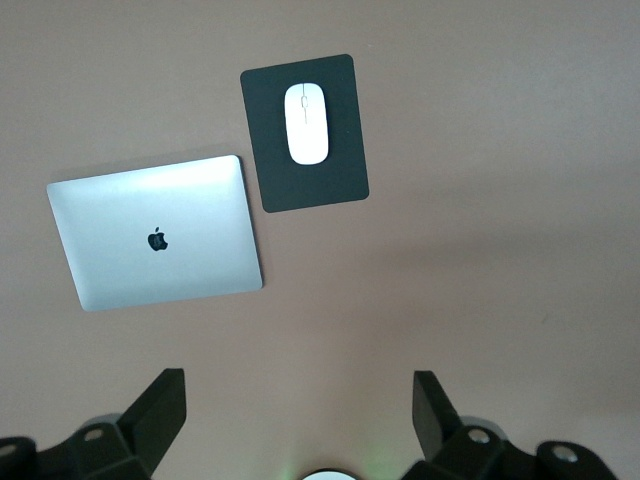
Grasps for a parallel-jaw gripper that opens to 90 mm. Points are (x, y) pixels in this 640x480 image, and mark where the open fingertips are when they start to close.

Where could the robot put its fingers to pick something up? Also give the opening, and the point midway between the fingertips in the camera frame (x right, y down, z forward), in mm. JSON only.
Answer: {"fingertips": [[280, 126], [333, 121]], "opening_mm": 77, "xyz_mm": [-23, -176, 565]}

